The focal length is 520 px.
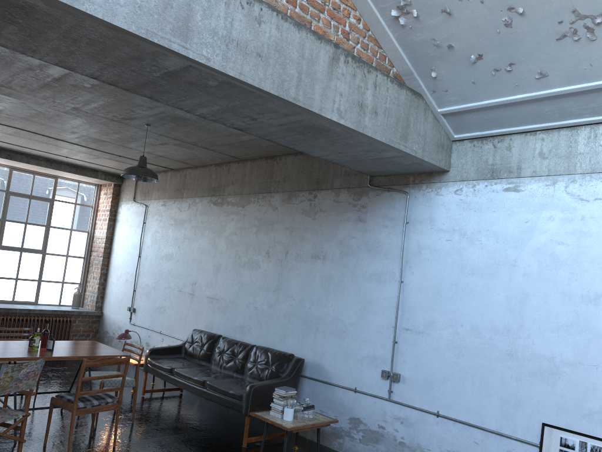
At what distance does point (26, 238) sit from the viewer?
1123 cm

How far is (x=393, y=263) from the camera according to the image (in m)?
6.23

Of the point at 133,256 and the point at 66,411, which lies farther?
the point at 133,256

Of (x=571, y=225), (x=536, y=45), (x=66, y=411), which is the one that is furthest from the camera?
(x=66, y=411)

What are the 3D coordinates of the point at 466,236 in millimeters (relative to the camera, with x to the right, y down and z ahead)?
(1780, 117, 5606)

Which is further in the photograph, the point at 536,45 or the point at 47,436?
the point at 47,436

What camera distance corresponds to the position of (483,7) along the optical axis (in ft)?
14.2

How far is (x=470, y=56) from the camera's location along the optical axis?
15.8ft

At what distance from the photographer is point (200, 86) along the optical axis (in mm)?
4036

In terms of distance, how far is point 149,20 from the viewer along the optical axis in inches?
130

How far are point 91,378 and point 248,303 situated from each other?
297cm

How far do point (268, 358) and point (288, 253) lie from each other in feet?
4.95

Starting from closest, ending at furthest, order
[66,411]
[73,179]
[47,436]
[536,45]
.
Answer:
[536,45]
[47,436]
[66,411]
[73,179]

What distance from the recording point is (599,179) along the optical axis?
15.6 ft

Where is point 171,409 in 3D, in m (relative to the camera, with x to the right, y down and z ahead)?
(-1.83, 2.60, 7.38)

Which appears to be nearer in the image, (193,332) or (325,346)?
(325,346)

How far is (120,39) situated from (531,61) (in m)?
3.43

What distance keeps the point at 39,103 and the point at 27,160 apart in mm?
4247

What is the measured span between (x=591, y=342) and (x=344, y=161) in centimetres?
304

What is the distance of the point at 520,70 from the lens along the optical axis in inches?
186

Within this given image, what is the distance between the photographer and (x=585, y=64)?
439cm

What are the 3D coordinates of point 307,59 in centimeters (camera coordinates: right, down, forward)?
(6, -137, 429)

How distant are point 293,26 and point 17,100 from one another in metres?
4.38
